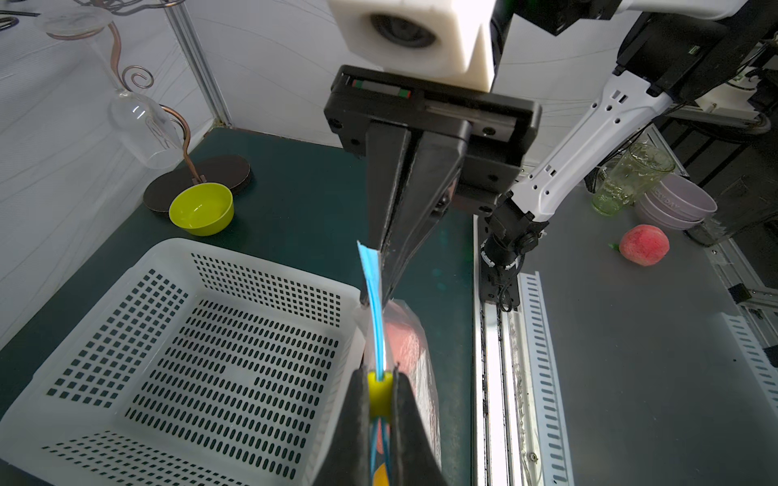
How far is the yellow slider at (378, 396) from the end of the gripper fingers?
Around 0.4 in, I'd say.

